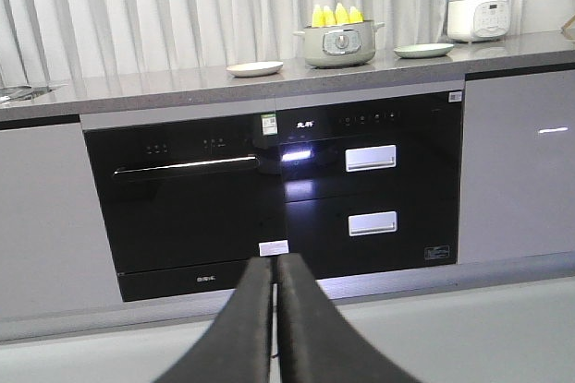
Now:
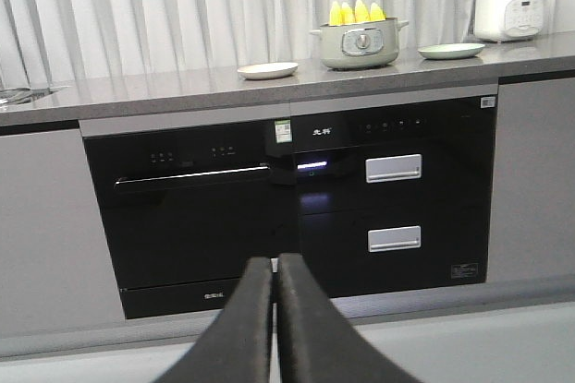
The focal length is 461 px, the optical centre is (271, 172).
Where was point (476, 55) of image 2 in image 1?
[446, 54]
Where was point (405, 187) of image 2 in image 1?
[382, 176]
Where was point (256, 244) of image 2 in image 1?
[245, 229]
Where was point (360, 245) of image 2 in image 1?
[341, 230]
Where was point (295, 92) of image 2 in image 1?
[280, 88]
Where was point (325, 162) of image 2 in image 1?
[308, 153]
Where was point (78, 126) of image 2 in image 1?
[78, 120]
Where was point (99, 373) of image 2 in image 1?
[99, 352]
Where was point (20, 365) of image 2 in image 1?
[23, 347]
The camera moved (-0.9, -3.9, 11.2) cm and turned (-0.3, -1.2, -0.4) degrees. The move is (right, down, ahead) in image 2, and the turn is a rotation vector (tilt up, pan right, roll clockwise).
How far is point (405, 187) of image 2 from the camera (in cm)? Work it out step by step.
Same point in image 1: (382, 176)
Lens distortion: small
With the camera's turn undone = (382, 176) rotated by (0.3, 1.2, 0.4) degrees = (392, 174)
Disparity in x = 392 − 405 = -13 px
Pixels from centre = 392 − 271 = 121 px
Depth = (focal length × move right − pixels from centre × move ahead) / disparity = (461 × (-0.9) − 121 × 11.2) / (-13) = (-414.9 − 1355.2) / (-13) = -1770.1 / (-13) = 136.2 cm
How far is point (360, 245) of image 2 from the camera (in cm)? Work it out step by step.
Same point in image 1: (341, 230)
Lens distortion: small
With the camera's turn undone = (341, 230) rotated by (0.3, 1.2, 0.4) degrees = (350, 228)
Disparity in y = 228 − 245 = -17 px
Pixels from centre = 228 − 172 = 56 px
Depth = (focal length × move down − pixels from centre × move ahead) / disparity = (461 × (-3.9) − 56 × 11.2) / (-17) = (-1797.9 − 627.2) / (-17) = -2425.1 / (-17) = 142.7 cm
